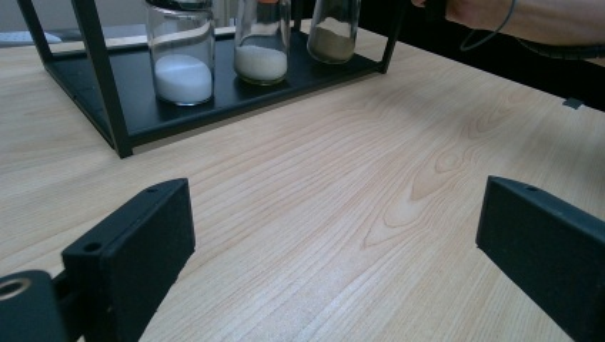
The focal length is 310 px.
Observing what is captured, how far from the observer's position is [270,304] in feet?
0.527

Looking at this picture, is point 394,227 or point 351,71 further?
point 351,71

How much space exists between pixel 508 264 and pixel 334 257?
11.5 centimetres

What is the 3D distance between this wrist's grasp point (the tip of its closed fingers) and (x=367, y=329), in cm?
9.1

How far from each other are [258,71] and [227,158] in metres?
0.144

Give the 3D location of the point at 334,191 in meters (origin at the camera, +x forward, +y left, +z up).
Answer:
(0.242, -0.026, -0.016)

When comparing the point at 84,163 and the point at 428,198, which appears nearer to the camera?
the point at 84,163

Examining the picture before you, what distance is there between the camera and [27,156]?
221 millimetres

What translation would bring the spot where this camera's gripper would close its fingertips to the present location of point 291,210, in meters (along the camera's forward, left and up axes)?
(0.106, 0.017, -0.021)

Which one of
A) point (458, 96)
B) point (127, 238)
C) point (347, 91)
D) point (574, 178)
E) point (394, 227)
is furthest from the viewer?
point (458, 96)

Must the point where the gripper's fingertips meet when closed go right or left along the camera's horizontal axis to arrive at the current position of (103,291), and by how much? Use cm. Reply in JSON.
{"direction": "left", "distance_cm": 4.7}

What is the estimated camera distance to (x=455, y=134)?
35.8 cm

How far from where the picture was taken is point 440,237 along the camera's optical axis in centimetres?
22.0

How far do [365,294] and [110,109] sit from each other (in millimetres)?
212

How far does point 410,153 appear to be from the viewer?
30.9cm

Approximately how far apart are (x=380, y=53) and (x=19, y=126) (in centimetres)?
54.6

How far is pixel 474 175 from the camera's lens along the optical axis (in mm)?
294

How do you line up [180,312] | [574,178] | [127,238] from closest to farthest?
[127,238] → [180,312] → [574,178]

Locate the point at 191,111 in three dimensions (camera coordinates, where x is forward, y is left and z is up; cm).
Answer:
(30.0, 10.6, 5.7)

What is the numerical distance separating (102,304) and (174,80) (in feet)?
0.889

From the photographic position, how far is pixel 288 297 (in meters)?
0.165

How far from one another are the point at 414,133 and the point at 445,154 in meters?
0.044

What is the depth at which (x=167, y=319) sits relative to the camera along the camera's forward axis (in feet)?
0.479

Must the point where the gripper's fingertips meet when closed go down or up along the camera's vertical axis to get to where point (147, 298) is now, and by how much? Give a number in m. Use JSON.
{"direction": "down", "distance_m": 0.021}

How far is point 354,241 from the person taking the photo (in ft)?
0.671

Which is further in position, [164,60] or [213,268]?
[164,60]

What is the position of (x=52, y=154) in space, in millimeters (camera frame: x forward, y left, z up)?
(226, 184, 12)
